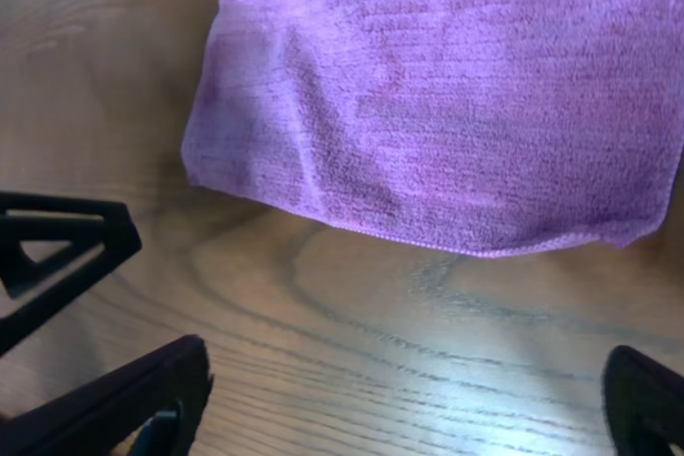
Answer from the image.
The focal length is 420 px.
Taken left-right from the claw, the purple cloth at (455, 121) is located 0.023m right.
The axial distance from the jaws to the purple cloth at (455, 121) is 0.126m.
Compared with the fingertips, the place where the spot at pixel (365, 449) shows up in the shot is lower.
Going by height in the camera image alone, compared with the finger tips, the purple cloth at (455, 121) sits higher.
